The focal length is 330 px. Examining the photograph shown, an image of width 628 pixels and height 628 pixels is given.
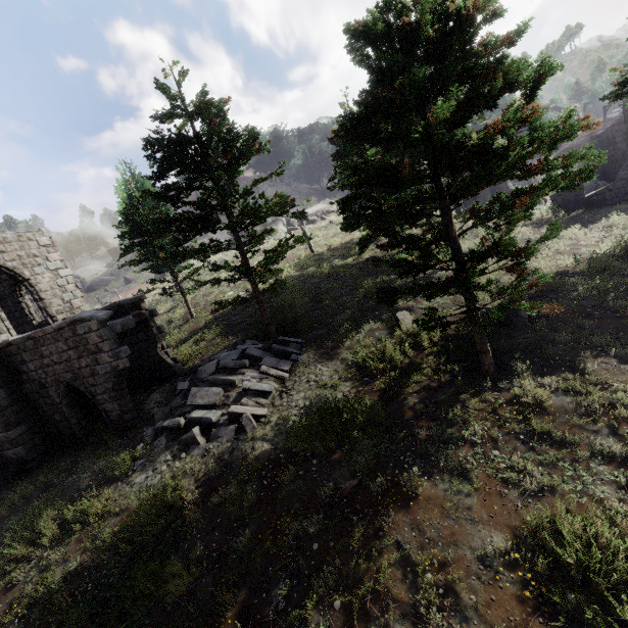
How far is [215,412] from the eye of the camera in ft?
37.2

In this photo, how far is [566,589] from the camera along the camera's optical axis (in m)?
4.54

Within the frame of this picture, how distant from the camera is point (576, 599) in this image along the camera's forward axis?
454 centimetres

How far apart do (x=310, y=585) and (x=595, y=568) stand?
4484 mm

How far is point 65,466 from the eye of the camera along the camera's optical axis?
42.7 ft

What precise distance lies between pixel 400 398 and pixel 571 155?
22.2 feet

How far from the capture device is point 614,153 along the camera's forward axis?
90.1 feet

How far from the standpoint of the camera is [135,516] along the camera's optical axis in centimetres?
905

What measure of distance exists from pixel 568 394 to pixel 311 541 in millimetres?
6656

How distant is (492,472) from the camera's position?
6518mm

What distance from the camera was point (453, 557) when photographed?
5.37 metres

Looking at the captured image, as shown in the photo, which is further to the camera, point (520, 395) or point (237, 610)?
point (520, 395)

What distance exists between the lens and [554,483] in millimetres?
6024

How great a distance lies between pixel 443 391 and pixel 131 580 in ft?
29.2

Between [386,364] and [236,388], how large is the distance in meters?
5.55

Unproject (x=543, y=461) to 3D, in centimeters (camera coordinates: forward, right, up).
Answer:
(645, 458, -293)

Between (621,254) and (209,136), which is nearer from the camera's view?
(209,136)

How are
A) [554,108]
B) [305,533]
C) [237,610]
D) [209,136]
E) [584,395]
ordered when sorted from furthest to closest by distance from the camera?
1. [554,108]
2. [209,136]
3. [584,395]
4. [305,533]
5. [237,610]

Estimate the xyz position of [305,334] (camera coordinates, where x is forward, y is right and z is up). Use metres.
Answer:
(15.01, -0.37, -0.94)

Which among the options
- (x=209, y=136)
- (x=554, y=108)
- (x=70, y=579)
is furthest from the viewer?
(x=554, y=108)

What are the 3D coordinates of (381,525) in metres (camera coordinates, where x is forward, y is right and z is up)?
(6.25, 1.30, -4.07)

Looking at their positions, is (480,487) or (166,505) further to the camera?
(166,505)

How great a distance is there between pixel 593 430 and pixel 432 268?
473 cm
